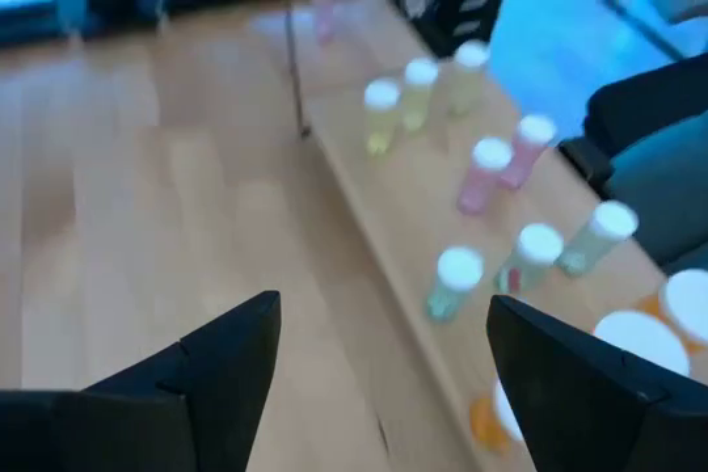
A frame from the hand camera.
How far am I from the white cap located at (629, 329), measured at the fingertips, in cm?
18.8
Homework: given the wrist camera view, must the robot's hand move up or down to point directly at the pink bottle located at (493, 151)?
up
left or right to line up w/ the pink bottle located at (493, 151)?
right
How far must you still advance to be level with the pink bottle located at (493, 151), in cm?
20.8
